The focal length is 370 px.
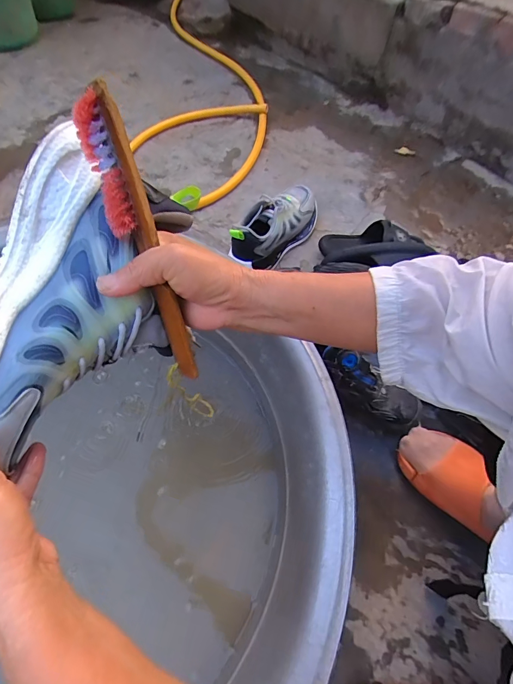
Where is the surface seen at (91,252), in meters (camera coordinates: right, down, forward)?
(-0.120, -0.065, 0.271)

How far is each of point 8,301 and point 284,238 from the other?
0.618 meters

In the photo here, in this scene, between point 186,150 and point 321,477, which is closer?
point 321,477

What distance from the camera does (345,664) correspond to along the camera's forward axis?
0.479 meters

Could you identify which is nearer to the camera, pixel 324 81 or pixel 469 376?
pixel 469 376

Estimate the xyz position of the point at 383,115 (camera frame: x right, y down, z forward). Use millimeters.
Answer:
(389, -697, 1148)

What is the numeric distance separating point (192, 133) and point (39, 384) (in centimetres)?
103.9

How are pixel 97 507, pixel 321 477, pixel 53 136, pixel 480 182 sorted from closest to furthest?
1. pixel 53 136
2. pixel 321 477
3. pixel 97 507
4. pixel 480 182

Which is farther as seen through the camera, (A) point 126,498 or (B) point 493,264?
(A) point 126,498

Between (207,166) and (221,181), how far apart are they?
8.4 cm

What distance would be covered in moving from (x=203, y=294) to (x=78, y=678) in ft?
0.732

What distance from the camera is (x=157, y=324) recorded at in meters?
0.305

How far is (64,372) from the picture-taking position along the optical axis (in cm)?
27.3

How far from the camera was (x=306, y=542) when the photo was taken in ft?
1.249

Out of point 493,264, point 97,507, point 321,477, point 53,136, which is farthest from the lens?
point 97,507

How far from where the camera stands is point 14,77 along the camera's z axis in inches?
51.29

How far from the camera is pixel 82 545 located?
0.484m

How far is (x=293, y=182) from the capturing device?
1.011 m

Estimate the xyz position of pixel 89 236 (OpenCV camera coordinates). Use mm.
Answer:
(-123, -77, 274)

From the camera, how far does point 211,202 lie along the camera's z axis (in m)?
0.940

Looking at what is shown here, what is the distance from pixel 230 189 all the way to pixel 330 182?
10.46 inches

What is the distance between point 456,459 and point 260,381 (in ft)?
1.022

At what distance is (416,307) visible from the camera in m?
0.298
